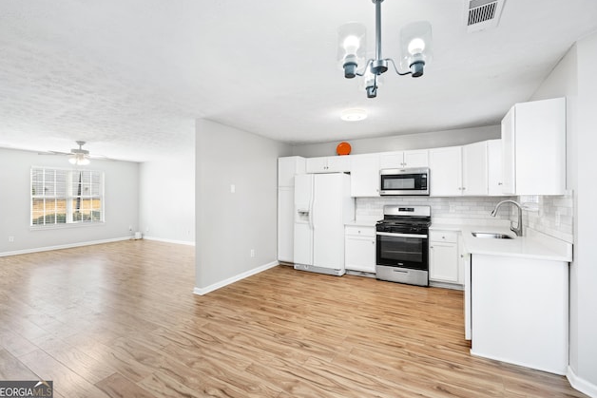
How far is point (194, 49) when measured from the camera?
2.06m

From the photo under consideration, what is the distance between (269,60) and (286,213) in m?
3.39

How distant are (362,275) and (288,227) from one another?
62.1 inches

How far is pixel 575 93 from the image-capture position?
200cm

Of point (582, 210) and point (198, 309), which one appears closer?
point (582, 210)

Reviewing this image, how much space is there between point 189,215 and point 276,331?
234 inches

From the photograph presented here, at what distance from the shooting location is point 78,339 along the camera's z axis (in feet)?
8.60

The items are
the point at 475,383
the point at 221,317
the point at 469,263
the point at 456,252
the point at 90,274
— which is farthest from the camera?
the point at 90,274

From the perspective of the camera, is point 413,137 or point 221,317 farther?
point 413,137

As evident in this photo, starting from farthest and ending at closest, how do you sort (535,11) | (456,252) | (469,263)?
(456,252) → (469,263) → (535,11)

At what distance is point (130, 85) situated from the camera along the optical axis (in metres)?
2.74

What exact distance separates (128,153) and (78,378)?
604 cm

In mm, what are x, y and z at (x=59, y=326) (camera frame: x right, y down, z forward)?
(-2479, 1321, 2895)

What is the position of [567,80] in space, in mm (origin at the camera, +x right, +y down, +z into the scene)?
(2056, -910, 2160)

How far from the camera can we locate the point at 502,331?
228 centimetres

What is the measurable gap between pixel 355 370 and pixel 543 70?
2998 mm

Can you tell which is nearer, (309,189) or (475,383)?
(475,383)

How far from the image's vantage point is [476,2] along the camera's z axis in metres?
1.56

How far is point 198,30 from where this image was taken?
182 centimetres

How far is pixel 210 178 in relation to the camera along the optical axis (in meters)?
3.94

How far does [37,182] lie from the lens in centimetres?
677

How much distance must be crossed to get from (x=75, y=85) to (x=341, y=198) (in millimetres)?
3695

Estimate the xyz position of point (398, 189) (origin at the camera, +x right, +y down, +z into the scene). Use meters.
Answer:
(1.63, -0.15, 4.56)
